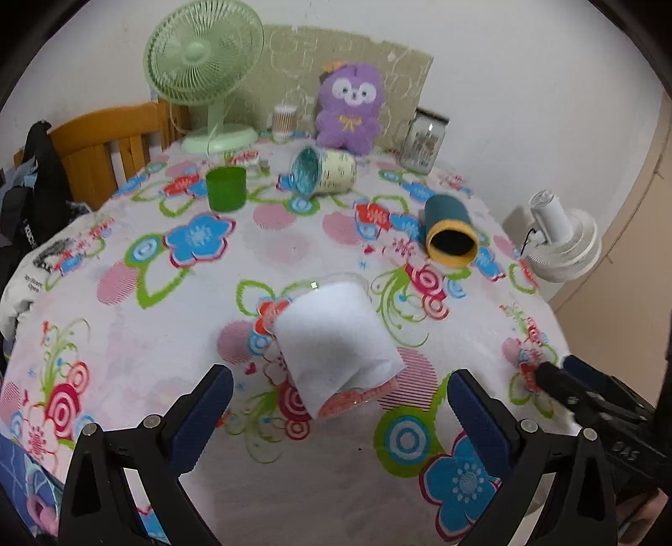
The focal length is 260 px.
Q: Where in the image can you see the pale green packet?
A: not visible
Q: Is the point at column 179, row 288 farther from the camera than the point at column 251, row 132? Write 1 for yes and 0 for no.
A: 0
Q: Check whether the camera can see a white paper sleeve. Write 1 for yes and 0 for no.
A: 1
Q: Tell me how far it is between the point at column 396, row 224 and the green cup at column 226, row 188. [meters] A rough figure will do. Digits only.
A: 0.23
